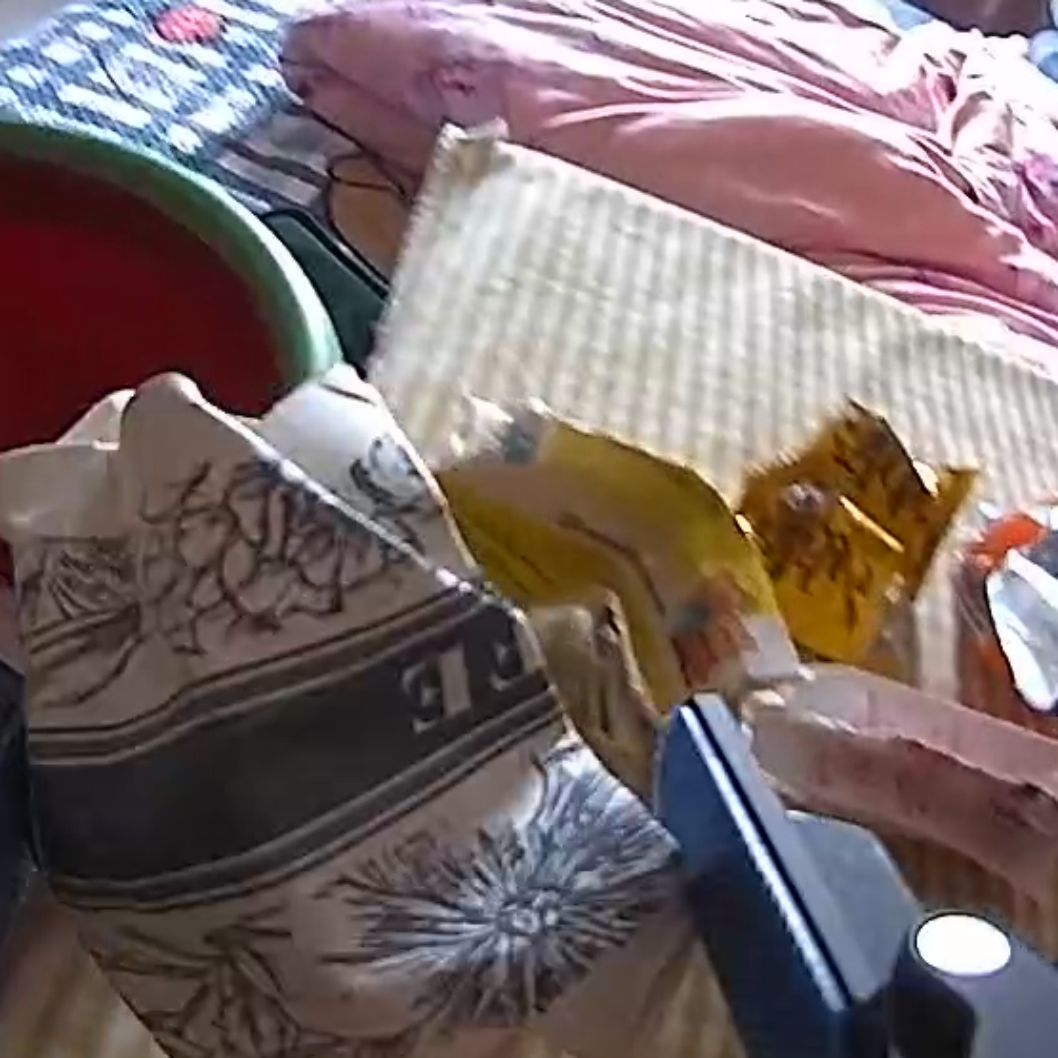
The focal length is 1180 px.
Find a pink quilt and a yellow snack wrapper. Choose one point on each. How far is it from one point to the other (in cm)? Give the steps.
Pink quilt: at (719, 71), depth ≈ 107.8 cm
Yellow snack wrapper: at (559, 509), depth ≈ 29.1 cm
Difference in the image plane ≈ 47.4 cm
Depth difference = 107.8 − 29.1 = 78.7 cm
Total distance = √(difference in the image plane² + depth difference²) = √(47.4² + 78.7²) = 91.9 cm
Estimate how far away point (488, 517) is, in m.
0.29
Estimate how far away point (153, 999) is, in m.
0.10
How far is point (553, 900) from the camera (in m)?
0.10
